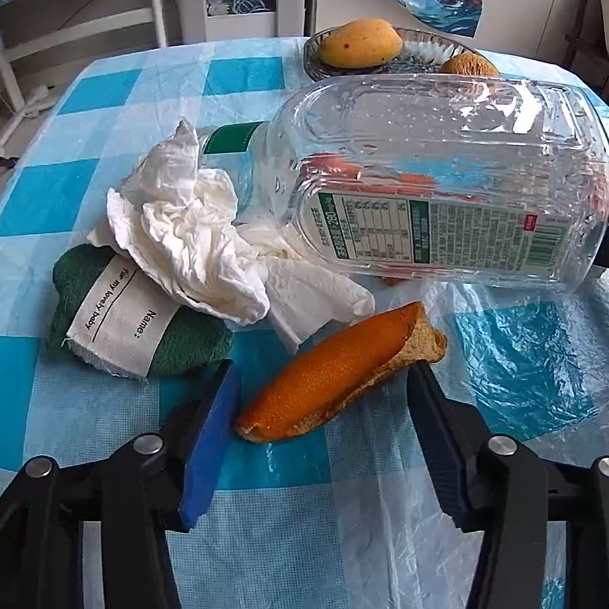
What's the camera depth reading for the checked tablecloth near 298,556 (millimeters)?
Answer:
93
how wide would u say the orange peel near 343,372 is
In millimeters, please.
Answer:
21
How far away from the viewer does the folded green cloth near 121,322 sit (millimeters)?
Answer:
110
How far away does the crumpled tissue near 191,233 sit from the point where this was shot (millimeters)?
Answer:
107
